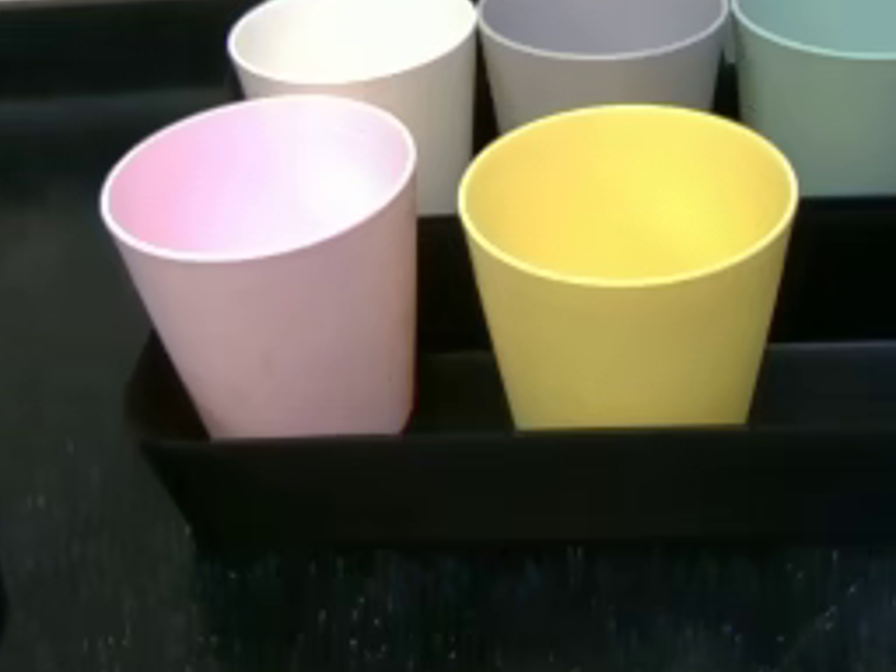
width check, the yellow cup at pixel (631,197) vs 5 inches: is it wider
Reply YES or NO. NO.
Could you tell me whether the pink cup at pixel (260,208) would fit into a gap 5.1 inches wide? Reply YES or NO. YES.
How far is the yellow cup at pixel (631,197) from where the picture was taken? Round it. 11 inches.
What distance separates the pink cup at pixel (260,208) from the camera? Round it. 12 inches.
